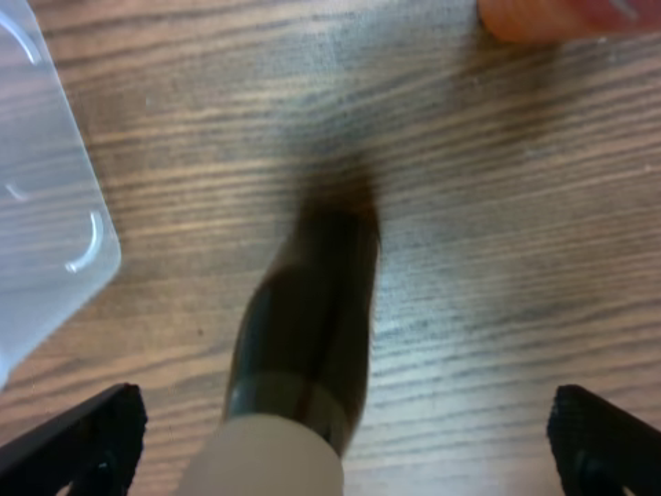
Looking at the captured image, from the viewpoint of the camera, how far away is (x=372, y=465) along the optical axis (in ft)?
0.69

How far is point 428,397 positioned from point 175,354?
0.11 metres

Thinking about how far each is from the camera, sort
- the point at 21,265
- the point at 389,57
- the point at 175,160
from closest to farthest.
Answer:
1. the point at 389,57
2. the point at 175,160
3. the point at 21,265

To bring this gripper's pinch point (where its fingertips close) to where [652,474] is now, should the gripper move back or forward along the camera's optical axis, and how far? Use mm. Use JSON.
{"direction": "back", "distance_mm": 32}

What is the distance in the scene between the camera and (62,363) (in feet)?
0.70

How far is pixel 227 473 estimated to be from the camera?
0.07m

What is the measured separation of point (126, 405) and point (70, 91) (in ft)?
0.40

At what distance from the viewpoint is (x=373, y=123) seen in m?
0.15

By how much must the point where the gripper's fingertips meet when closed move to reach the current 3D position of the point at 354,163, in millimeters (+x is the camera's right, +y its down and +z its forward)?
(7, -64, 60)

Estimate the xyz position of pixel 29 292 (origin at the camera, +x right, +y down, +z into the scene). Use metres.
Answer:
(-0.133, 0.020, 0.200)

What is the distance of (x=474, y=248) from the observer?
0.16 meters

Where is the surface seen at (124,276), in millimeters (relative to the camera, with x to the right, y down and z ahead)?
(-86, 12, 189)

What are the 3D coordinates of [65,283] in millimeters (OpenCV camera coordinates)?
(-114, 15, 194)

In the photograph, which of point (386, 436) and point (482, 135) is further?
point (386, 436)

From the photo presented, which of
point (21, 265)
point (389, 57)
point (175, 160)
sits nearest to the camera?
point (389, 57)

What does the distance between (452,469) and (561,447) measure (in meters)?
0.13

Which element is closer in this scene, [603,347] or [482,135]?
[482,135]

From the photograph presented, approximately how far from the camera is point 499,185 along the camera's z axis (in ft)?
0.49

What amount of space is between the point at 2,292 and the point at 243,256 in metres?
0.12

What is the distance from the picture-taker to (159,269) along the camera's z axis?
7.28 inches

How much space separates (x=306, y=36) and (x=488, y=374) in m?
0.14

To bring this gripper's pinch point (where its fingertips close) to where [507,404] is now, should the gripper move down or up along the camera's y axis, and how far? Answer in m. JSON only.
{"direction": "down", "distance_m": 0.031}

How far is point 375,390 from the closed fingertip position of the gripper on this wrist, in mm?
104

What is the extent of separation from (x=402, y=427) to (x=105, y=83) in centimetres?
18.3

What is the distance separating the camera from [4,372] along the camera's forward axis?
0.729 ft

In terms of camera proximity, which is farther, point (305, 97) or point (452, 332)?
point (452, 332)

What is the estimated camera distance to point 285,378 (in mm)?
89
